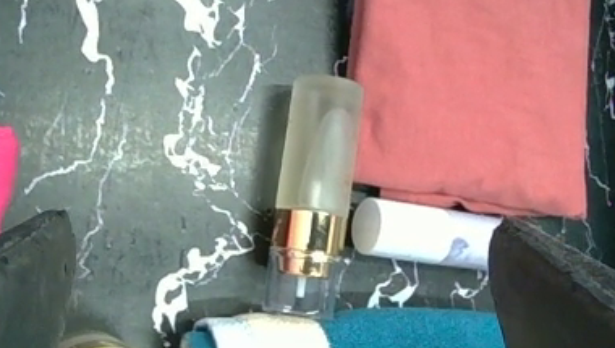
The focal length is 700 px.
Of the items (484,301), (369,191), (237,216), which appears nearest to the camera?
(237,216)

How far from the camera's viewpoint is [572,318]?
108 mm

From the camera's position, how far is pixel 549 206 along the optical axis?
0.43 meters

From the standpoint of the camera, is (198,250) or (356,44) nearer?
(198,250)

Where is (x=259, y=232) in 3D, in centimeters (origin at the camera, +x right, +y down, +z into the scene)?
(-2.5, 2.9, 35.9)

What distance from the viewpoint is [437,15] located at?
1.287ft

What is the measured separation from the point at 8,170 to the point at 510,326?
0.685 ft

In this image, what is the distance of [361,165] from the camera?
36.7cm

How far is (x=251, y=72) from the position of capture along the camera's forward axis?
36.1 cm

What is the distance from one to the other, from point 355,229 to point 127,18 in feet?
0.52

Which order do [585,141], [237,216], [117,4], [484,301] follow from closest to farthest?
[117,4], [237,216], [484,301], [585,141]

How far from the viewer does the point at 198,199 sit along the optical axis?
13.55 inches

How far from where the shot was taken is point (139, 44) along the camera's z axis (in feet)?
1.10

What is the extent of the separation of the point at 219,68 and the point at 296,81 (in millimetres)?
40

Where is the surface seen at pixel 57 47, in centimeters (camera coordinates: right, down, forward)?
(-11.5, -5.8, 31.7)

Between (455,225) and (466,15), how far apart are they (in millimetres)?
123

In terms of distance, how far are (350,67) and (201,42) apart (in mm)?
81

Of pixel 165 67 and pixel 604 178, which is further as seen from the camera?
pixel 604 178

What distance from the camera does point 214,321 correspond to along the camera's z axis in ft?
1.05

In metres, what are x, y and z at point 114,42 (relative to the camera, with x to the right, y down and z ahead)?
(-0.092, -0.063, 0.329)

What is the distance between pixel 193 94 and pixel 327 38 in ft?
0.28

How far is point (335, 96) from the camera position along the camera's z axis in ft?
1.14

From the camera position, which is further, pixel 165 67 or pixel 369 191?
pixel 369 191
